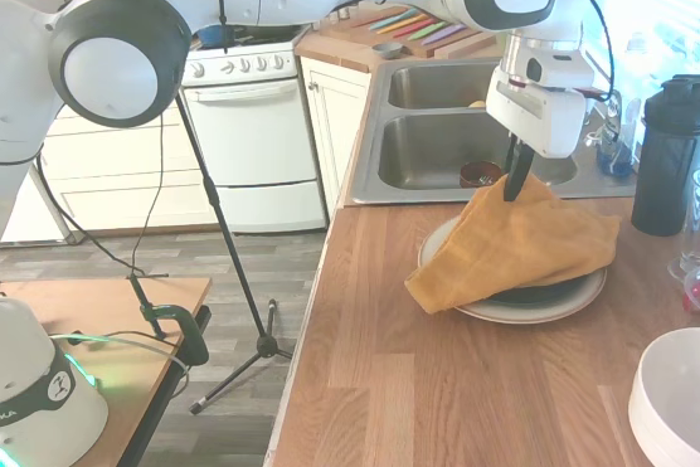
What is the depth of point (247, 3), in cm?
44.4
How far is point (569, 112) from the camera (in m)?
0.544
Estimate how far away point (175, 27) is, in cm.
41.7
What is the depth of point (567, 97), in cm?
54.3
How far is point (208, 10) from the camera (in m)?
0.444
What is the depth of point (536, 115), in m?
0.581
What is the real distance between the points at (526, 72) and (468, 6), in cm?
11.0
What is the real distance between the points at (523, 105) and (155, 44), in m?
0.428
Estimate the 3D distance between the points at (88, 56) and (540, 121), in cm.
46.2
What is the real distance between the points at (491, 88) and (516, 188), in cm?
15.2
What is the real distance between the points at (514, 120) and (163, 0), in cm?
43.4
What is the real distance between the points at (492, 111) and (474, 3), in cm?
22.1
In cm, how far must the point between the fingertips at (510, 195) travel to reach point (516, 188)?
1.9
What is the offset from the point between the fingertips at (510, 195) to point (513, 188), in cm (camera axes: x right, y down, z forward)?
-0.1, -1.0, -1.7
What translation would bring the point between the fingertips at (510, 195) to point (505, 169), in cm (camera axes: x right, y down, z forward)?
-1.0, -3.7, -1.1
